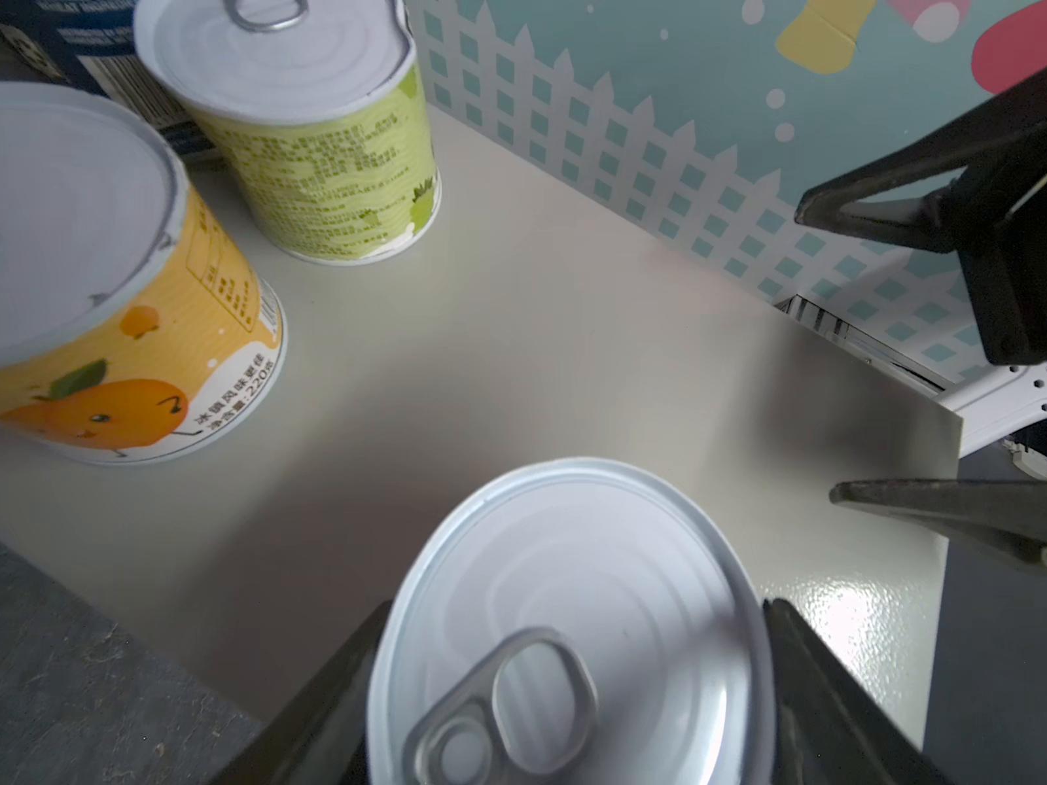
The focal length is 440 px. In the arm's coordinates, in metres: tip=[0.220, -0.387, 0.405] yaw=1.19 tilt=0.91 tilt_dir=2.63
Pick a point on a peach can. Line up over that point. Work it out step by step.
Peach can: pixel (122, 355)
Spot straight below the gripper: (578, 632)
Error right in the picture ≈ -0.106 m
Error up in the picture ≈ 0.055 m
Picture right, in the arm's axes = (cos(yaw), sin(yaw)) = (cos(1.19), sin(1.19)) = (0.372, 0.928)
Picture up, in the arm's axes = (-sin(yaw), cos(yaw)) = (-0.928, 0.372)
Move = error right × picture right + error up × picture up = -0.106 × (0.372, 0.928) + 0.055 × (-0.928, 0.372) = (-0.090, -0.078) m
Target = tip + move = (0.220, -0.387) + (-0.090, -0.078) = (0.130, -0.465) m
Distance to move = √((-0.090)² + (-0.078)²) = 0.119 m
Lined up before moving (within 0.02 m)? 0.119 ≥ 0.02, so no
